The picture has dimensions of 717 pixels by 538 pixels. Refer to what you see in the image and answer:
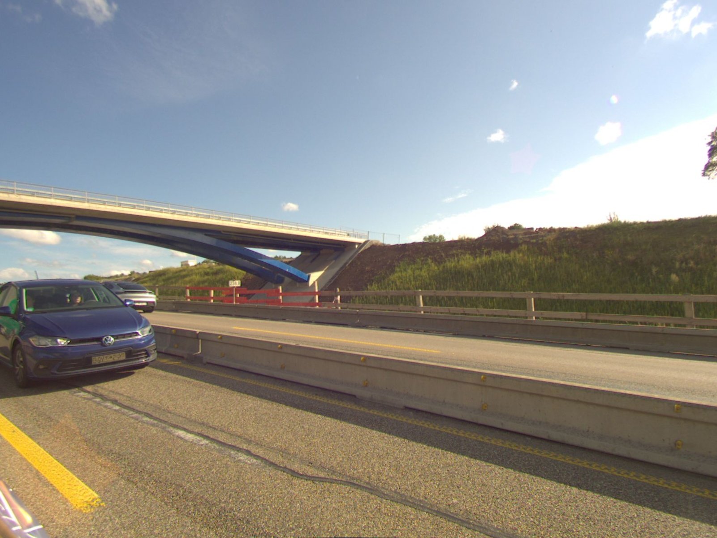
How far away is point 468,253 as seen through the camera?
53.4m

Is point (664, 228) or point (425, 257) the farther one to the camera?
point (425, 257)

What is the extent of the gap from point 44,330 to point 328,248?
58.2 metres

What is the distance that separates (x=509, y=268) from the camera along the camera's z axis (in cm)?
4634

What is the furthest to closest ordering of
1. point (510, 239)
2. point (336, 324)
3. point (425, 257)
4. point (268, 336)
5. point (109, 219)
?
1. point (425, 257)
2. point (510, 239)
3. point (109, 219)
4. point (336, 324)
5. point (268, 336)

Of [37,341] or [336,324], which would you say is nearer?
[37,341]

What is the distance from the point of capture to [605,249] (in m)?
43.3

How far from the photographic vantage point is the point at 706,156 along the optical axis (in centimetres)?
5582

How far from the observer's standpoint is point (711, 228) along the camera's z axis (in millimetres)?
39871

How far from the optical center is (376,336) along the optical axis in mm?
11455

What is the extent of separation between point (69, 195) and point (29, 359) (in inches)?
1442

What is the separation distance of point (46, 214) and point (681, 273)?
171 ft

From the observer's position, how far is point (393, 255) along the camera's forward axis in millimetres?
61179

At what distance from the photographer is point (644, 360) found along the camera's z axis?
319 inches

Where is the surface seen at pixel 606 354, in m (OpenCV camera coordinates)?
(4.67, 1.57, 8.50)

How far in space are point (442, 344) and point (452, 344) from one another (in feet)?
0.90

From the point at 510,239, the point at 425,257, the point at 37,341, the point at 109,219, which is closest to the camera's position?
the point at 37,341

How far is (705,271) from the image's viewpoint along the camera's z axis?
35505mm

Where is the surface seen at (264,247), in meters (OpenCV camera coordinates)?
(-12.95, -2.92, 61.45)

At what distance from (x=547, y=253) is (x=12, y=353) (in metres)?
47.0

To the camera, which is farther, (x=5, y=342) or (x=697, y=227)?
(x=697, y=227)

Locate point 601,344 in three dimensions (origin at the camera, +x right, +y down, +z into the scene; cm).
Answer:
(528, 161, 981)

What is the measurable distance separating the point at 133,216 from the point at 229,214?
416 inches
